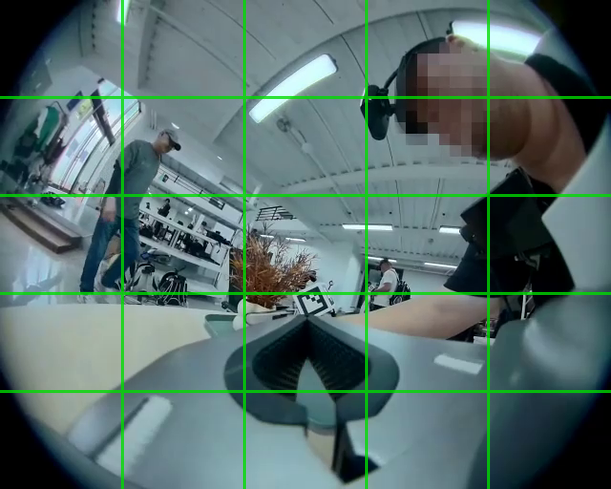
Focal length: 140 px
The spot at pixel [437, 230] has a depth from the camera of 2.77m.
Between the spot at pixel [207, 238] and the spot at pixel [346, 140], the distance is 2.58m.
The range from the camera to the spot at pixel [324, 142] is 1.96m.
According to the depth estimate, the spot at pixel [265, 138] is 2.13m from the camera.
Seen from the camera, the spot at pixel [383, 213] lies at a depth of 3.16m.
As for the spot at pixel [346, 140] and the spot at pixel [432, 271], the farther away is the spot at pixel [432, 271].
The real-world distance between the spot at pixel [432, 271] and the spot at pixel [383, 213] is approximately 3.69m.
